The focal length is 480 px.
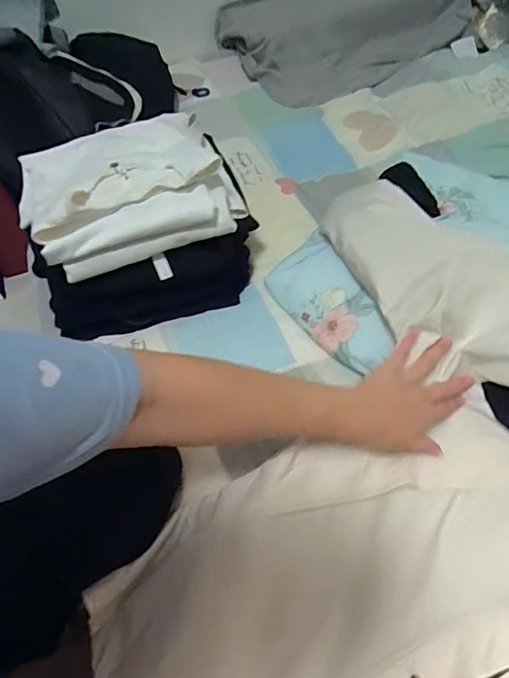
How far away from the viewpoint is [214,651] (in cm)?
43.2

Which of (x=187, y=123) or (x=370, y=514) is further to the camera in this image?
(x=187, y=123)

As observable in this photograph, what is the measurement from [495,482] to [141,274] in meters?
0.457

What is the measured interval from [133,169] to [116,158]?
0.112 ft

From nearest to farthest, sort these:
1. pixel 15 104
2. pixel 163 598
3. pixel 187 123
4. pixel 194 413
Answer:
pixel 194 413 → pixel 163 598 → pixel 187 123 → pixel 15 104

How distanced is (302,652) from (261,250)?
52.8cm

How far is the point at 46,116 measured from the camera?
68.5 cm

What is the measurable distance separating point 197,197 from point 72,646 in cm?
58.1

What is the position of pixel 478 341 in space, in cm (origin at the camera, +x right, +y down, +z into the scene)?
(24.6, 0.2, 52.3)

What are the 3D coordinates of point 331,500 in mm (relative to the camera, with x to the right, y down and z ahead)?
(78, 163, 482)

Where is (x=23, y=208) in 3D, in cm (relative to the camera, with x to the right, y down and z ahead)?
(-29.2, -16.5, 60.2)

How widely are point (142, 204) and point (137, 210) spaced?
11 mm

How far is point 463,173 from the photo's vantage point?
80.6cm

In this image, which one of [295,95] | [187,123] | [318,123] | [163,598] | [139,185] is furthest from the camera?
[295,95]

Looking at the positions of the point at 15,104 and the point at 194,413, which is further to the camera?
the point at 15,104

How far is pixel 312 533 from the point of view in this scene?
46.5cm

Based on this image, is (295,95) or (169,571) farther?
(295,95)

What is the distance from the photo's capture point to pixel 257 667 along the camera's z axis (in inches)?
16.61

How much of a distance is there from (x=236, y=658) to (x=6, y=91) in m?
0.784

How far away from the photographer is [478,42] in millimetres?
1059

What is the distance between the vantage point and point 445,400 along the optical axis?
1.712 feet

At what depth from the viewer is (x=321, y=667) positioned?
41.0 cm

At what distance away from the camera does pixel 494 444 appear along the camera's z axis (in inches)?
20.08
